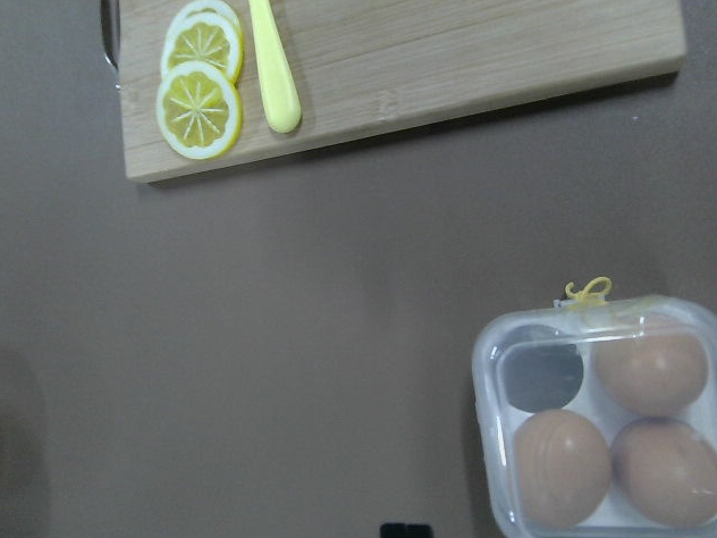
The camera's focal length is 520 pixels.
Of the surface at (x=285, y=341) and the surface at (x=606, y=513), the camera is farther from the surface at (x=285, y=341).
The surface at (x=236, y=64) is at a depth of 31.4 centimetres.
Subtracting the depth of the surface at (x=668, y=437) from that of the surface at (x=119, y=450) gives 16.0 centimetres.
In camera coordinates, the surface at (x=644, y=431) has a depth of 21.8 centimetres.
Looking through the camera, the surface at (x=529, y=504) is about 22.4 centimetres away.
